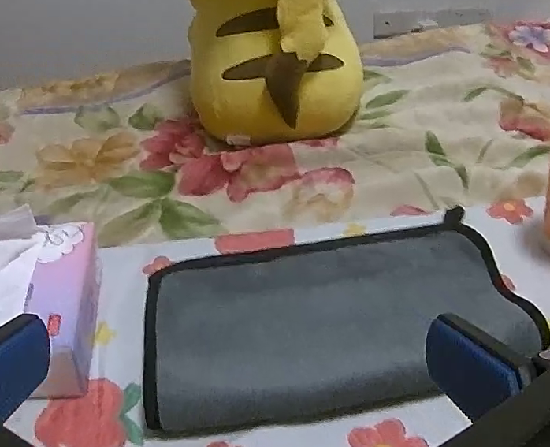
the spot at pixel x=71, y=309 depth estimate (cm):
41.6
the towel seen at x=332, y=321-the spot at pixel x=109, y=53 closer to camera:
towel seen at x=332, y=321
the floral bed seen at x=473, y=128 distance from viewpoint (cm):
79.5
the tissue box depth (from camera) (cm):
42.1
the yellow plush seen at x=276, y=17 depth beyond the spot at pixel x=501, y=305 (cm):
25.4
